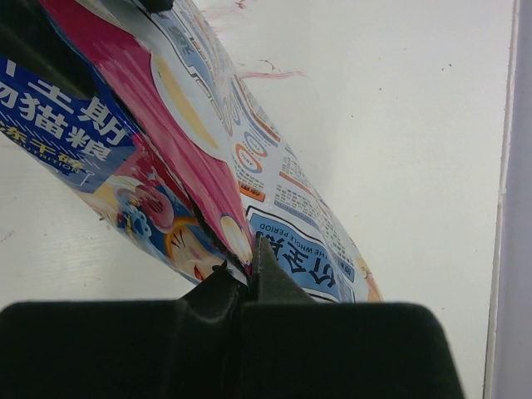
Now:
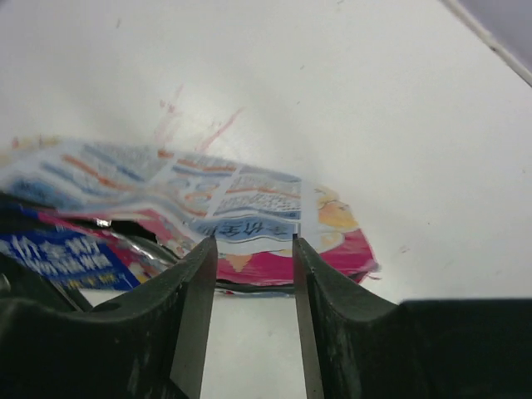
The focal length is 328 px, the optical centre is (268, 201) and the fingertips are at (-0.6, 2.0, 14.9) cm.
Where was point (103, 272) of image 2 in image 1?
[78, 155]
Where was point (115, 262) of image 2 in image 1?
[112, 163]
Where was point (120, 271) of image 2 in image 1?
[97, 169]
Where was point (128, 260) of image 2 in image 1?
[131, 172]
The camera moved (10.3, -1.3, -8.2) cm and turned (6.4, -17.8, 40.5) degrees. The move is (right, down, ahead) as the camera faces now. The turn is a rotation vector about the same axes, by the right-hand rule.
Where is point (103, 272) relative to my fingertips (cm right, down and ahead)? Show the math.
In image 1: (78, 155)
Lens distortion: small
With the camera's turn undone = (78, 155) rotated by (-6.4, 17.8, -40.5) degrees = (214, 280)
Parallax in x = 214 - 103 = 111 px
Pixels from centre = 214 - 268 = -54 px
Depth = (focal length × move right - pixels from centre × move ahead) / parallax = (328 × 10.3 - (-54) × (-8.2)) / 111 = (3378.4 - 442.8) / 111 = 2935.6 / 111 = 26.4 cm
Right of the camera ≈ -13.4 cm
Down from the camera ≈ 5.8 cm
Offset = (right, down, depth) - fingertips = (-13.4, 5.8, 26.4) - (-0.6, 2.0, 14.9) = (-12.8, 3.8, 11.5) cm
Between the fingers? no
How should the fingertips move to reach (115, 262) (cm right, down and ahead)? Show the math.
In image 1: (112, 163)
Lens distortion: small
With the camera's turn undone = (112, 163) rotated by (-6.4, 17.8, -40.5) degrees = (239, 267)
Parallax in x = 239 - 115 = 124 px
Pixels from centre = 239 - 268 = -29 px
Depth = (focal length × move right - pixels from centre × move ahead) / parallax = (328 × 10.3 - (-29) × (-8.2)) / 124 = (3378.4 - 237.8) / 124 = 3140.6 / 124 = 25.3 cm
Right of the camera = (x - centre x) × depth / focal length = (115 - 268) × 25.3 / 328 = -11.8 cm
Down from the camera = (y - centre y) × depth / focal length = (262 - 201) × 25.3 / 328 = 4.7 cm
Offset = (right, down, depth) - fingertips = (-11.8, 4.7, 25.3) - (-0.6, 2.0, 14.9) = (-11.2, 2.7, 10.4) cm
Between the fingers? no
